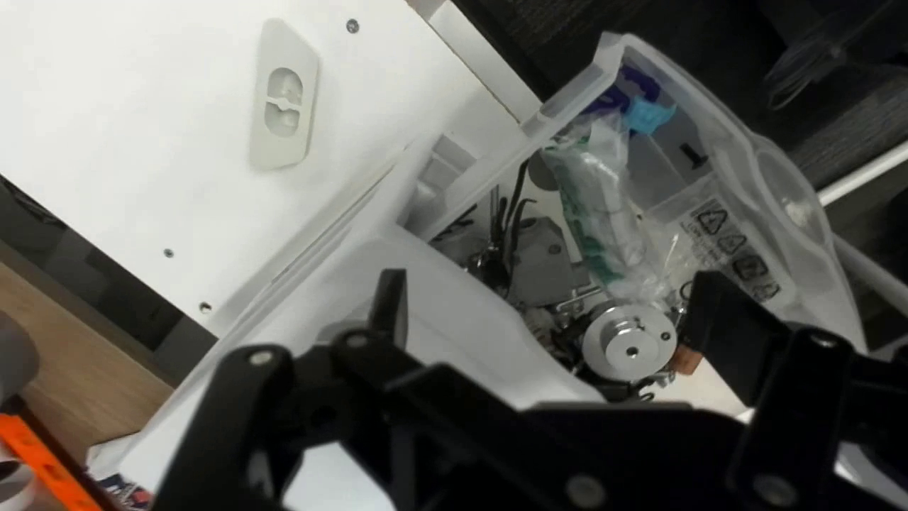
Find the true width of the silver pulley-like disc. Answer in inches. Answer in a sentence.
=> The width of the silver pulley-like disc is 1.7 in.
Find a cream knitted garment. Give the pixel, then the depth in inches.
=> I can't tell, because I don't see any cream knitted garment.
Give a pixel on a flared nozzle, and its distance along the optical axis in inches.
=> I can't find the flared nozzle in this picture.
